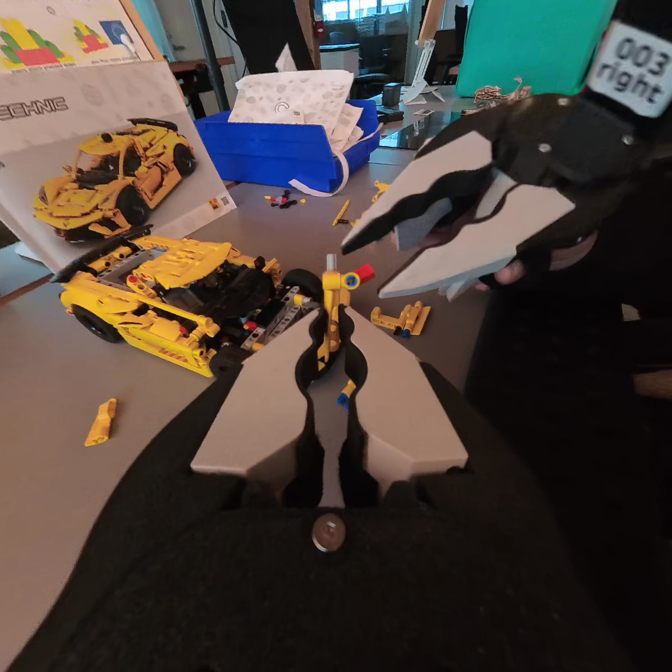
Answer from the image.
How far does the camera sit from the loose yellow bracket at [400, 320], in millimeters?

261 millimeters

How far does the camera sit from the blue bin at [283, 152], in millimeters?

482 millimeters

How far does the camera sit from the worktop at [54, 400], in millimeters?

233 millimeters

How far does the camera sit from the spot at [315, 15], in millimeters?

3301 millimeters

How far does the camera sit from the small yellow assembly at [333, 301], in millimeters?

138 millimeters

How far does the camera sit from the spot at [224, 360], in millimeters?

196 millimeters

